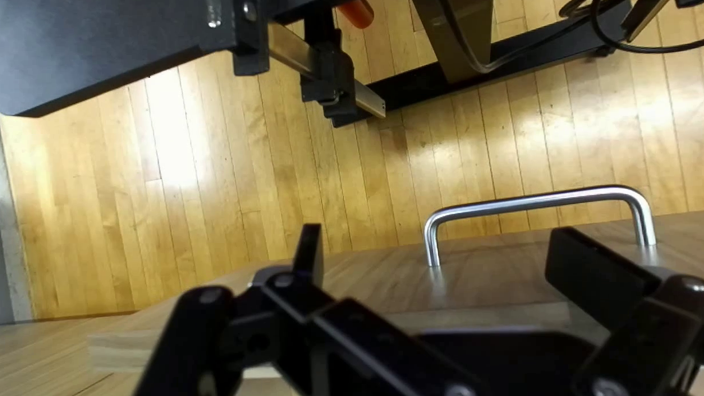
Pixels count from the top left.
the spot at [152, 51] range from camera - 22 cm
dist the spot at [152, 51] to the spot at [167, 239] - 102 cm
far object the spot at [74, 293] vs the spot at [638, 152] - the spot at [74, 293]
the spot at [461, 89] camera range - 83 cm
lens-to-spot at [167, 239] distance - 115 cm
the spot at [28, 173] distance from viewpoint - 130 cm
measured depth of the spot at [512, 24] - 79 cm
